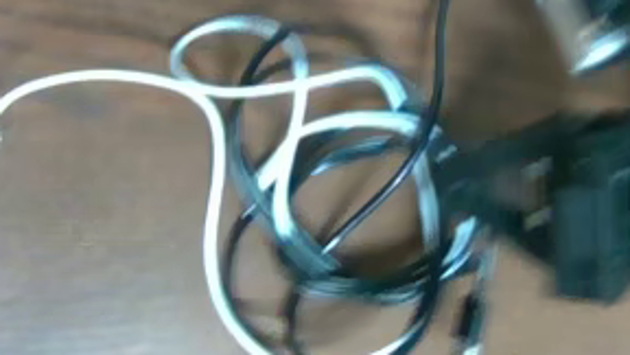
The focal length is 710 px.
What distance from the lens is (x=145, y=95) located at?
1.075ft

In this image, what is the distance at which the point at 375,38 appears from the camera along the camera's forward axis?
36.2cm

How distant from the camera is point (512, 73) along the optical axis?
15.15 inches

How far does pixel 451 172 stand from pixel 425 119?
4.9 centimetres

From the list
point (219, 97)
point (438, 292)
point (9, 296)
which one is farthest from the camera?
point (438, 292)

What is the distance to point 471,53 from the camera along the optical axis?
37.8 centimetres

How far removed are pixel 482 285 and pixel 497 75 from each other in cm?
11.5

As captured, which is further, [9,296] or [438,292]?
[438,292]

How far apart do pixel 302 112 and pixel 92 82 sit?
0.09m

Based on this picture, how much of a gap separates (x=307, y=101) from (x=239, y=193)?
0.178ft

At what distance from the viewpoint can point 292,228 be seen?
34.0cm

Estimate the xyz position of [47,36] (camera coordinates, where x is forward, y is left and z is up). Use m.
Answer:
(0.318, 0.108, 0.059)

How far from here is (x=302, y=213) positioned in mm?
344

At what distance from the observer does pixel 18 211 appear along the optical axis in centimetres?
31.1

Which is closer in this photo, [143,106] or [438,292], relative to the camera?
[143,106]

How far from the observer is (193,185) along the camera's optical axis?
13.02 inches

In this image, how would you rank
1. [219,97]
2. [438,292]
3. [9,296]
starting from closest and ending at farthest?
[9,296]
[219,97]
[438,292]

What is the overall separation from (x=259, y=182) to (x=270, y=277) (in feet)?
0.14

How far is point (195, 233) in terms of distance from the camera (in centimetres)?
33.0

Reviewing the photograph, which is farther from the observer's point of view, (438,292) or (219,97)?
(438,292)

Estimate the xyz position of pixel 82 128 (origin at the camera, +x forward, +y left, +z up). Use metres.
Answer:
(0.319, 0.094, 0.021)

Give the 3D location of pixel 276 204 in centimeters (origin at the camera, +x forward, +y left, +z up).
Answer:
(34.0, 1.6, -1.2)

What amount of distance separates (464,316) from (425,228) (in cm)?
5.1
